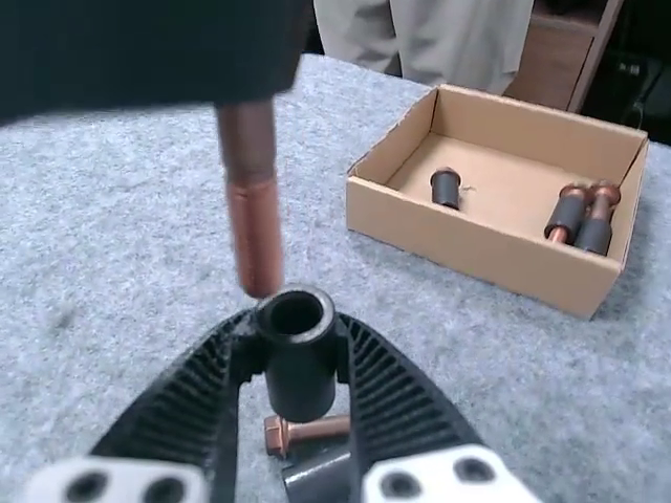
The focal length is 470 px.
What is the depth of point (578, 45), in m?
1.01
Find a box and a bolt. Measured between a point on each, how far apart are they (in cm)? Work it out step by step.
Box: pixel (514, 151), depth: about 36.8 cm
Bolt: pixel (283, 432), depth: about 20.0 cm
Offset across the image: about 22.0 cm
Depth offset = 36.8 - 20.0 = 16.8 cm
Straight-line distance = sqrt(offset across the image^2 + depth offset^2) = sqrt(22.0^2 + 16.8^2) = 27.7 cm
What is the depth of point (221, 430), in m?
0.09
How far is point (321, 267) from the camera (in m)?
0.29
